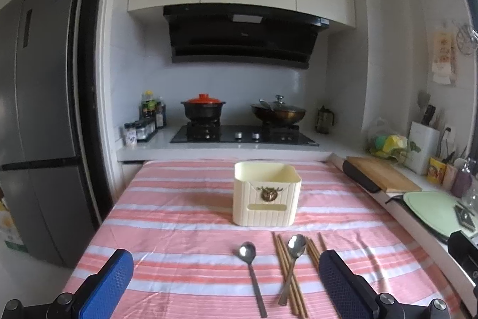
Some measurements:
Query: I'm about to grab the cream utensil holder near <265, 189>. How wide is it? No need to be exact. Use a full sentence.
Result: Edge to edge, the cream utensil holder near <265, 189> spans 158 millimeters.
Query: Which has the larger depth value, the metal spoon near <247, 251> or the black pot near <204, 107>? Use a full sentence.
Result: Comparing the metal spoon near <247, 251> with the black pot near <204, 107>, the object at greater depth is the black pot.
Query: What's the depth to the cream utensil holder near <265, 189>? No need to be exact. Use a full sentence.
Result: The scene depth at the cream utensil holder near <265, 189> is 498 millimeters.
